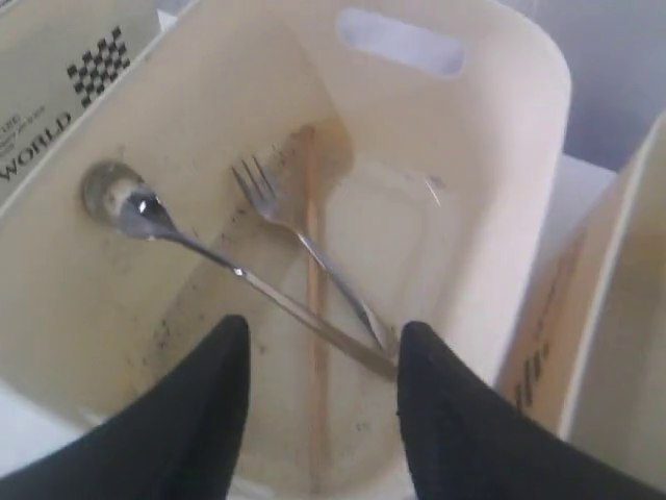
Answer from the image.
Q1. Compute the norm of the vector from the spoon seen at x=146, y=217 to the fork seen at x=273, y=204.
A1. 12.7 cm

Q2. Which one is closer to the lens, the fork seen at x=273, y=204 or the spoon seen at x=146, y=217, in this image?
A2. the spoon

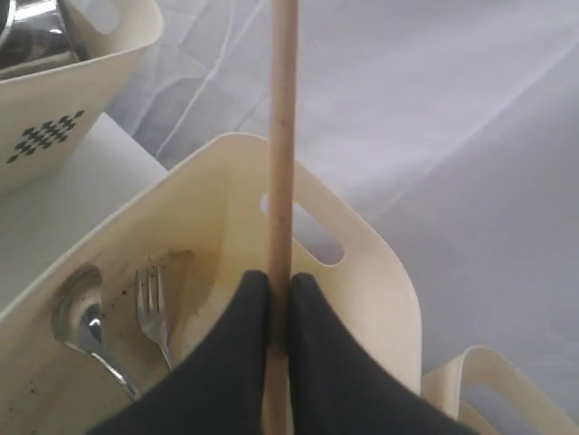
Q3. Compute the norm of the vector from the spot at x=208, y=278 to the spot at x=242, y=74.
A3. 20.3 cm

